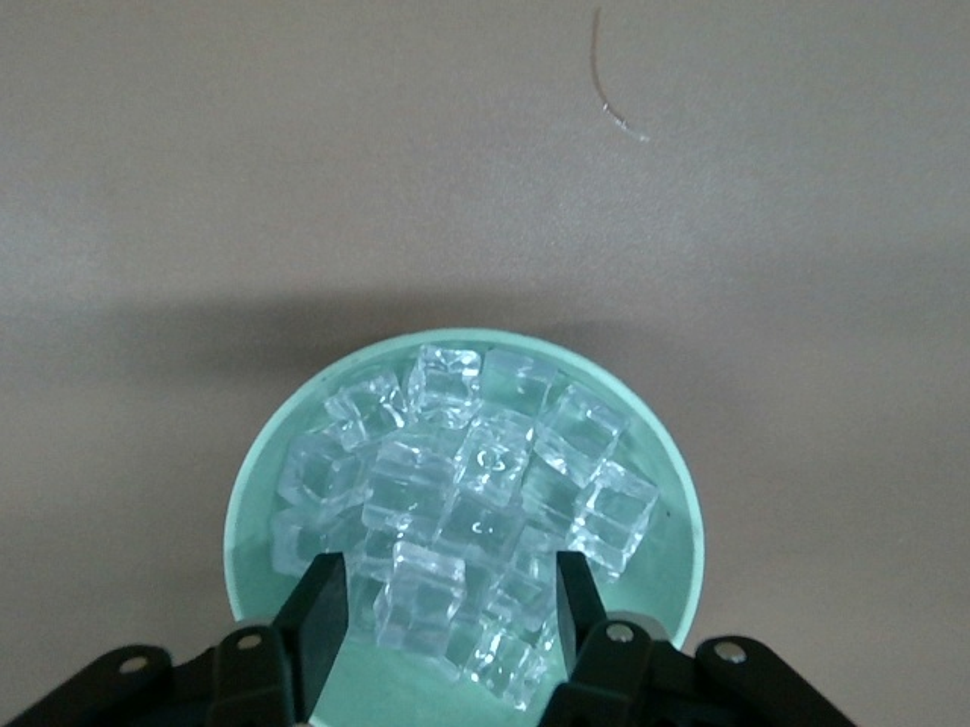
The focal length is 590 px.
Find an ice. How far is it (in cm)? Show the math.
Pixel: (443, 382)
Opposite edges: (408, 385), (477, 388)
Apparent size = √((477 - 408)² + (388 - 385)²) = 69 px
Real size ≈ 2.0 cm
Distance = focal length × real size / apparent size = 590 × 2.0 / 69 = 17.1 cm
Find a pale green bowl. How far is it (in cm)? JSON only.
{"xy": [379, 688], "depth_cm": 18.0}
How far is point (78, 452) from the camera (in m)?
0.209
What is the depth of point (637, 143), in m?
0.194
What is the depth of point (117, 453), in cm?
20.9
